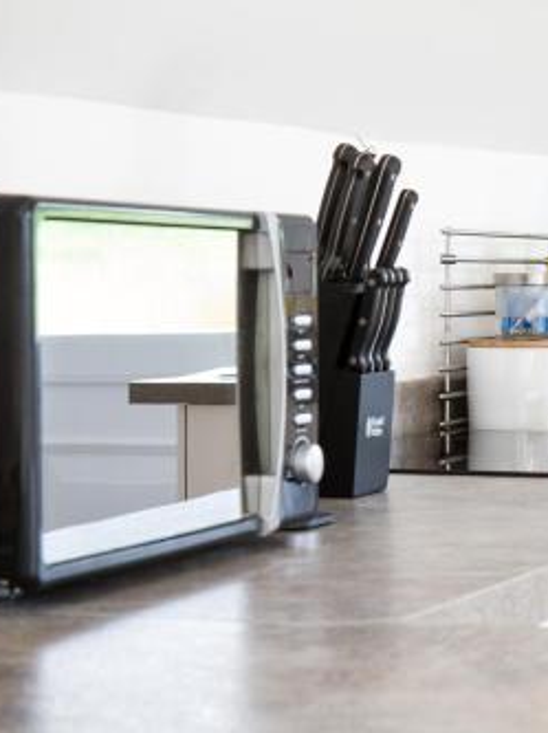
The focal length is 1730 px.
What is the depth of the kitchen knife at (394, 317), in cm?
158.1
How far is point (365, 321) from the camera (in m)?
1.550
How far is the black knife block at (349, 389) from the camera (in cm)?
155.3
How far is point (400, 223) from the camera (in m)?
1.572
